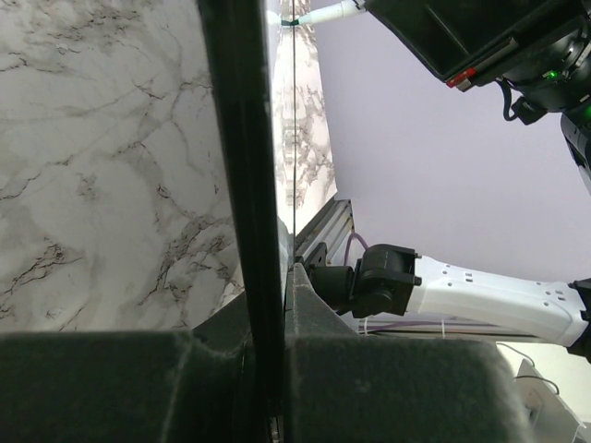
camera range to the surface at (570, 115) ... 307 mm.
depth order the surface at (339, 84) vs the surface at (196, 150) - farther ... The surface at (339, 84).
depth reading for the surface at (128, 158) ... 232 mm.
